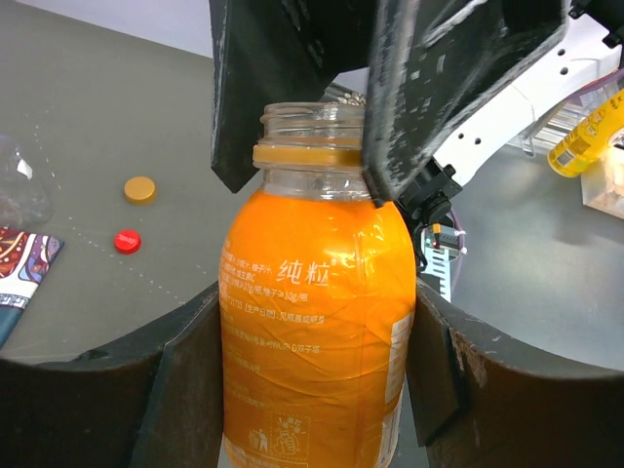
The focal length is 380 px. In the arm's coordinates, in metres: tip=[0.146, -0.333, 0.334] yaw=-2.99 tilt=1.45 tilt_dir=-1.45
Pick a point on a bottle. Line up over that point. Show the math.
Bottle: at (317, 268)
Going straight down, the gripper lands at: (319, 283)
Offset right in the image ≈ -0.010 m
Offset up in the image ≈ -0.020 m, after correcting for the viewing angle (in raw pixels, the point is above the landing spot)
Image right, in the arm's axes = (cos(yaw), sin(yaw)) = (cos(-2.99), sin(-2.99)) = (-0.989, -0.151)
Image up, in the arm's axes = (-sin(yaw), cos(yaw)) = (0.151, -0.989)
Move = offset right × image right + offset up × image up = -0.010 × (-0.989, -0.151) + (-0.020) × (0.151, -0.989) = (0.007, 0.021) m
New position = tip + move = (0.146, -0.333) + (0.007, 0.021) = (0.153, -0.312) m
Distance to move = √(0.007² + 0.021²) = 0.022 m
Lined up to begin with (within 0.02 m)? 0.022 ≥ 0.02, so no
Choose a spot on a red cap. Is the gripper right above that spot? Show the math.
Red cap: at (127, 239)
Going straight down, the gripper lands at: (319, 283)
Offset right in the image ≈ -0.186 m
Offset up in the image ≈ 0.181 m
Image right, in the arm's axes = (cos(yaw), sin(yaw)) = (cos(-2.99), sin(-2.99)) = (-0.989, -0.151)
Image up, in the arm's axes = (-sin(yaw), cos(yaw)) = (0.151, -0.989)
Move = offset right × image right + offset up × image up = -0.186 × (-0.989, -0.151) + 0.181 × (0.151, -0.989) = (0.211, -0.151) m
New position = tip + move = (0.146, -0.333) + (0.211, -0.151) = (0.357, -0.484) m
Distance to move = √(0.211² + (-0.151)²) = 0.259 m
Lined up (within 0.02 m)? 0.259 ≥ 0.02, so no
